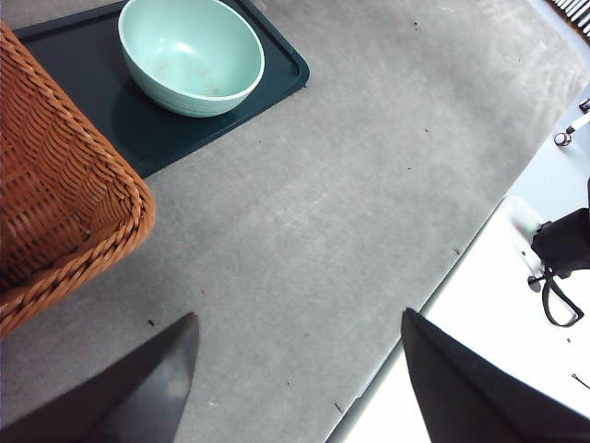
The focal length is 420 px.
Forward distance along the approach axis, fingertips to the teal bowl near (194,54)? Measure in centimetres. 33.9
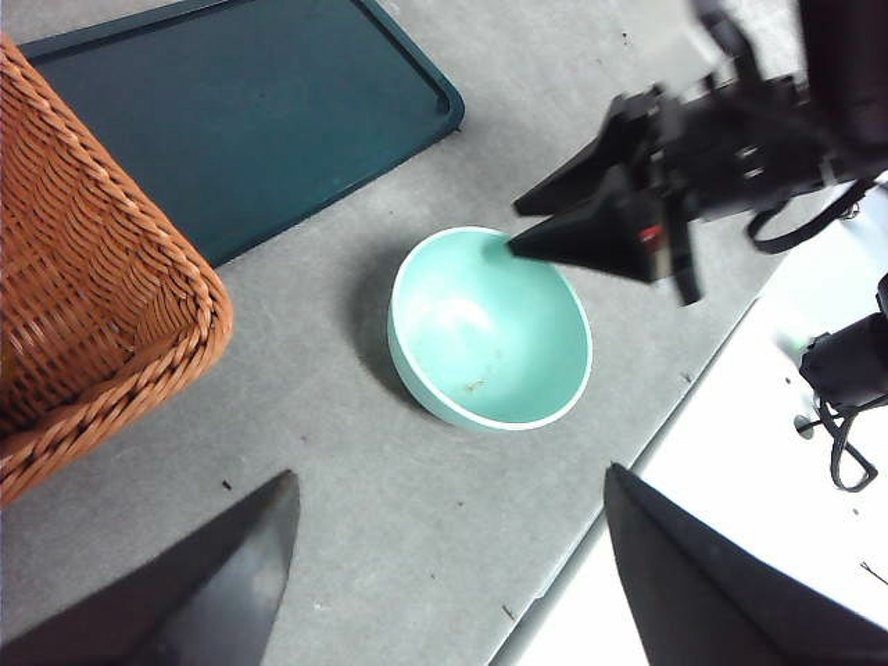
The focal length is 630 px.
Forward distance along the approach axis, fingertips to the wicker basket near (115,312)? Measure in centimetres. 18.0
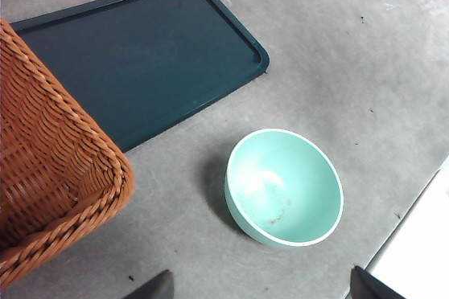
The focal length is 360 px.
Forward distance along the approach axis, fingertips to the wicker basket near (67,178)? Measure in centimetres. 18.0
